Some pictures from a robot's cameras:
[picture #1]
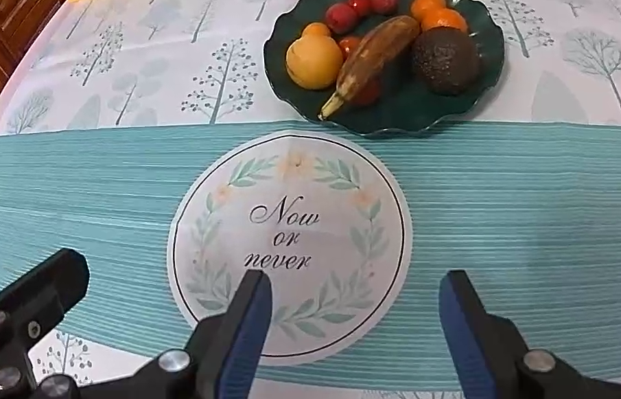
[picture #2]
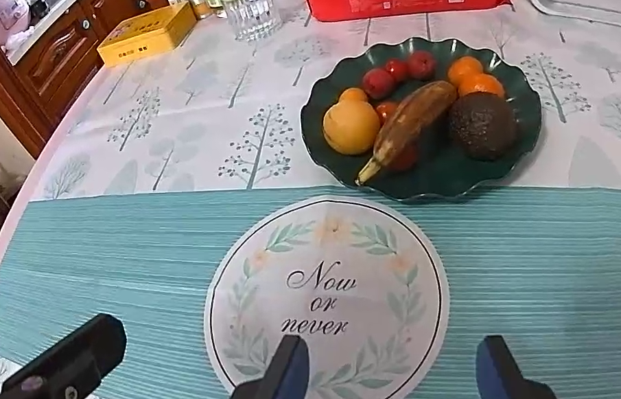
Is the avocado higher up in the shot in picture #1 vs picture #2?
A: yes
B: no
A: yes
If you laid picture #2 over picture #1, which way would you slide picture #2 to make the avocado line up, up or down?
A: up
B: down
A: up
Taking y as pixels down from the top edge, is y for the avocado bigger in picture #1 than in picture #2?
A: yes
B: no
B: no
